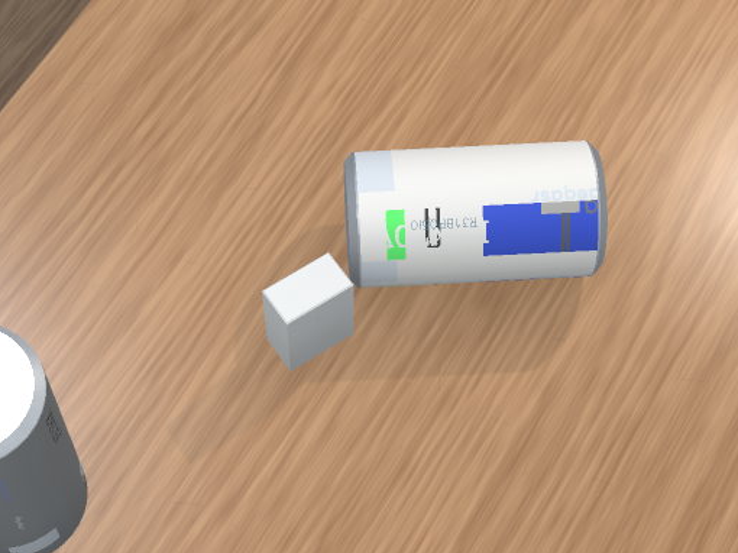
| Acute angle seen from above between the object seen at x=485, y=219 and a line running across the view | 3 deg |
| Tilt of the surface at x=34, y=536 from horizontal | 90 deg |
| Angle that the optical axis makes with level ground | 61 deg |
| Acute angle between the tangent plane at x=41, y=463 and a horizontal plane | 90 deg |
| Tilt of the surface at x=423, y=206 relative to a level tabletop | 23 deg |
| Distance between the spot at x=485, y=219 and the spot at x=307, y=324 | 97 mm |
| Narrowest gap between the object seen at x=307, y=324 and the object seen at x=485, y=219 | 8 mm |
